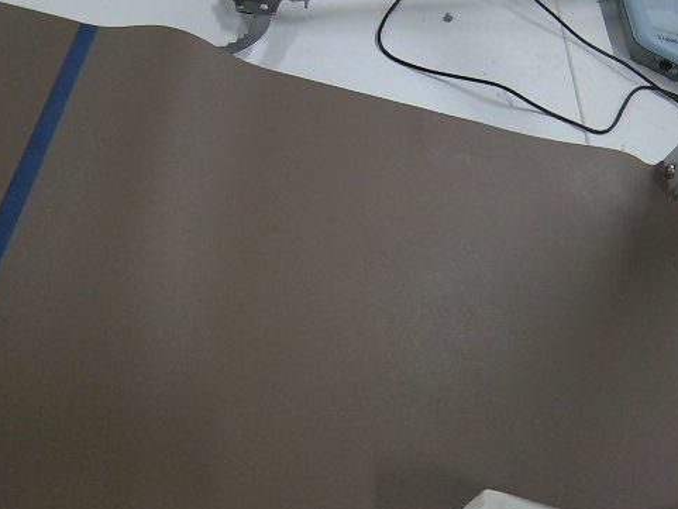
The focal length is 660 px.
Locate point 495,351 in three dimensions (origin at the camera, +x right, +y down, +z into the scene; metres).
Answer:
(0.077, 0.048, 0.325)

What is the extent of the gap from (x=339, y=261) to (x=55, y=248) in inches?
5.21

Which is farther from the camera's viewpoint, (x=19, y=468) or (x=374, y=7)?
(x=374, y=7)

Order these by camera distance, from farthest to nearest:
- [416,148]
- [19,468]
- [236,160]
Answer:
1. [416,148]
2. [236,160]
3. [19,468]

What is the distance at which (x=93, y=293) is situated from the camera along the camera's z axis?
0.929ft

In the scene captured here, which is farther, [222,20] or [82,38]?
[222,20]

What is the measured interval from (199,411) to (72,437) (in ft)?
0.162

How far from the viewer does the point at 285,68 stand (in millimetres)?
563

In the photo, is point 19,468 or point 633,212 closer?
point 19,468

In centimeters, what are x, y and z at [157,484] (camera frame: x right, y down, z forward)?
(-7.0, 8.8, 24.6)

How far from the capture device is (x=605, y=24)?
2.450 ft

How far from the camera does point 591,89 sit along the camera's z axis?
2.195 ft

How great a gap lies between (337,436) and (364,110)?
205 mm

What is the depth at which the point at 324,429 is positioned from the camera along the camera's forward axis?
0.277 metres

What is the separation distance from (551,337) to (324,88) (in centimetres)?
19.6

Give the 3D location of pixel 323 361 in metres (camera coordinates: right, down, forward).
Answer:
(-0.007, 0.049, 0.295)

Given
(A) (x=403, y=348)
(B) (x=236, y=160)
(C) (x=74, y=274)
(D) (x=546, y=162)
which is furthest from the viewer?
(D) (x=546, y=162)

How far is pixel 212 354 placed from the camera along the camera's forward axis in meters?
0.282

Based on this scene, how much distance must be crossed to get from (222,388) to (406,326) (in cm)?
9.6

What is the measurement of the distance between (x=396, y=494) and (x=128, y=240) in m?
0.165

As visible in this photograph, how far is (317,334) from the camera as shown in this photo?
0.992 ft

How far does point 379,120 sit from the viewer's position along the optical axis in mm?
398

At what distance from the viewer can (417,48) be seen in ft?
2.066
